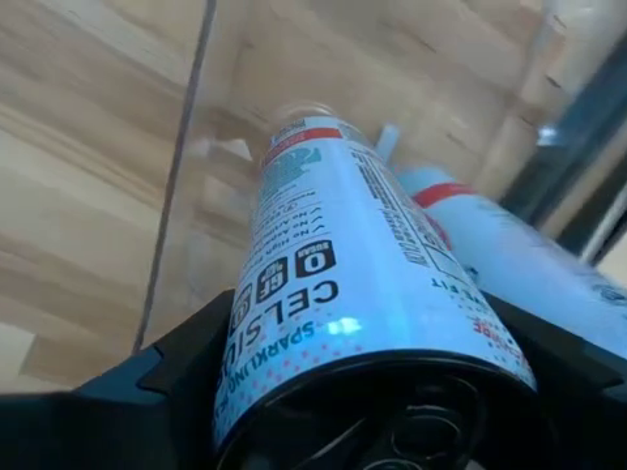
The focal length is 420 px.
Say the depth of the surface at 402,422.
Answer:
I'd estimate 0.068 meters.
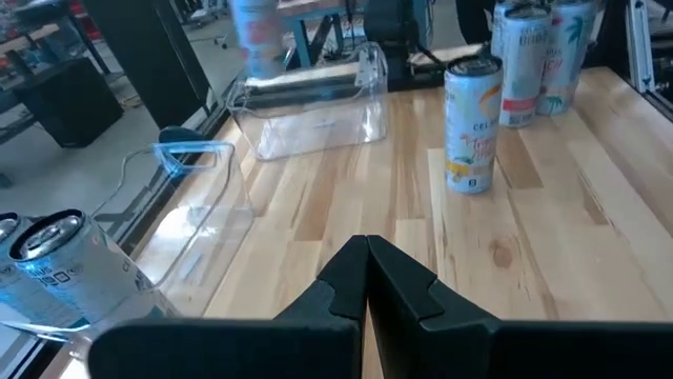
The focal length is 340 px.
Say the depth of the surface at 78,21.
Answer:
I'd estimate 3.481 meters.
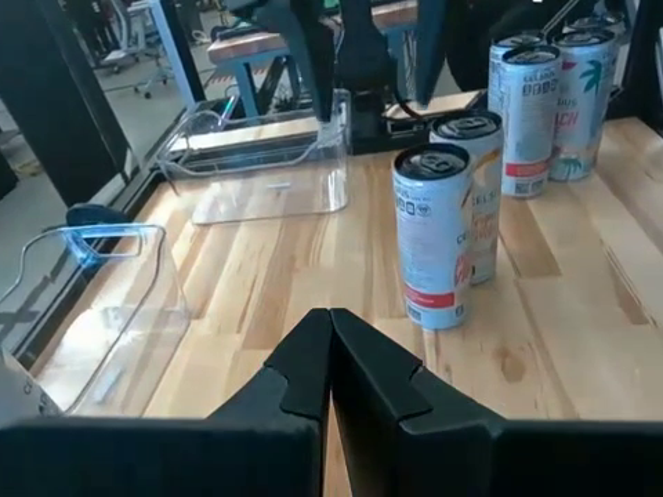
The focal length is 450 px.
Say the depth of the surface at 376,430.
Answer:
I'd estimate 0.069 meters.
